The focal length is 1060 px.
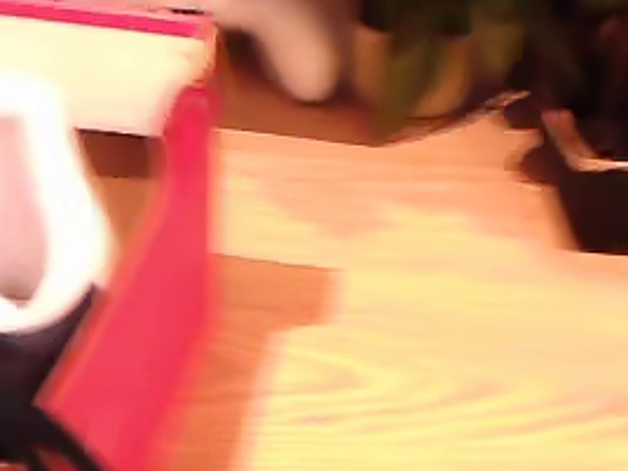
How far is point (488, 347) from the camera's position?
1.240ft

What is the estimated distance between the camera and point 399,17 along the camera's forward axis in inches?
19.46

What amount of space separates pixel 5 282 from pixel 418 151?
24.4 centimetres

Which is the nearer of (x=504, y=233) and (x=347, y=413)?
(x=347, y=413)

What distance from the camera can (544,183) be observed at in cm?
48.9

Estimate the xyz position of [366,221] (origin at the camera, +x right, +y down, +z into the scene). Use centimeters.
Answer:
(2.2, -0.6, 45.2)

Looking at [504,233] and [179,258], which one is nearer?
[179,258]

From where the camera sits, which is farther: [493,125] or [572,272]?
[493,125]

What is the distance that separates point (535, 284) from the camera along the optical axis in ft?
1.36

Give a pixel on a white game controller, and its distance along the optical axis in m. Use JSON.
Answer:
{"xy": [235, 1], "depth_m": 0.559}

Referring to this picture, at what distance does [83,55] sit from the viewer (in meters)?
0.34

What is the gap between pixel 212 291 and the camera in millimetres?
386

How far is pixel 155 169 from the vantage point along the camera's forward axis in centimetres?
35.6

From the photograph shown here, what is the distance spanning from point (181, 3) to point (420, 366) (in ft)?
0.90

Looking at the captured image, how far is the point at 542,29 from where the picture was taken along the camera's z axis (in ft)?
1.49

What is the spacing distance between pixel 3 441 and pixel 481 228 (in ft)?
0.92

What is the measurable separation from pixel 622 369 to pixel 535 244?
85mm

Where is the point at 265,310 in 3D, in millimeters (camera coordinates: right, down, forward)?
(-18, 28, 392)
